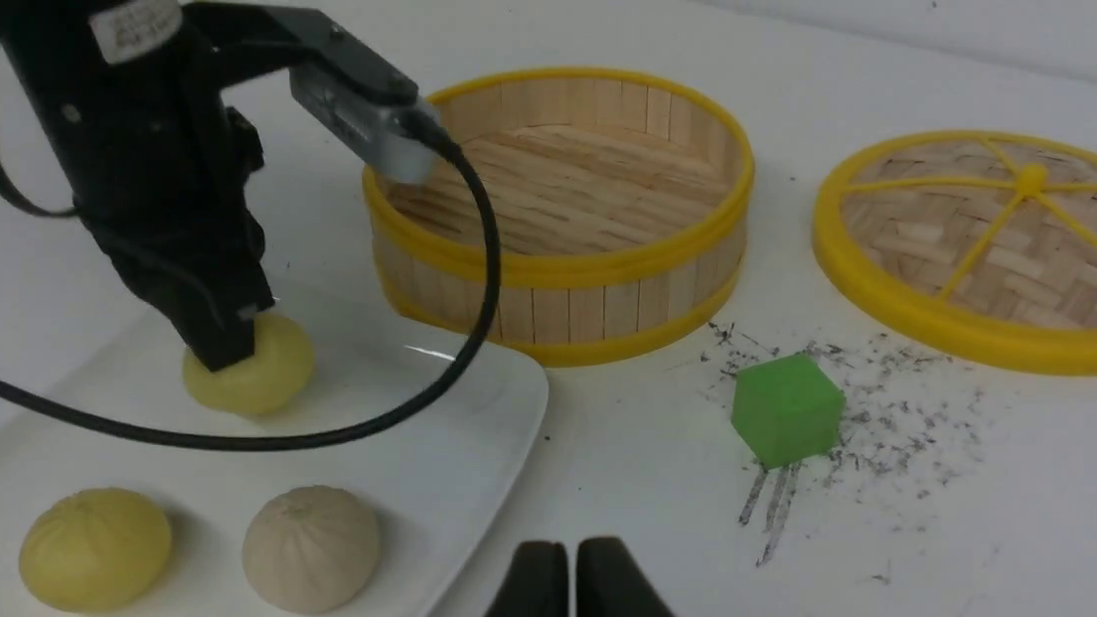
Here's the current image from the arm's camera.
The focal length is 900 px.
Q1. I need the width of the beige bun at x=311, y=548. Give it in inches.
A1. Around 2.2 inches, I'd say.

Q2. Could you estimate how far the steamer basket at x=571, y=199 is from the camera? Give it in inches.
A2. It's roughly 21.7 inches from the lens.

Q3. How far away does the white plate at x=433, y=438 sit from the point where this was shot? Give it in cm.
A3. Its depth is about 43.6 centimetres.

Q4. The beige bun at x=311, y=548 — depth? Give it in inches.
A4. It's roughly 13.7 inches from the lens.

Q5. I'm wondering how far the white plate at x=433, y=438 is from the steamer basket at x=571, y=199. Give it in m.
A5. It comes to 0.193 metres.

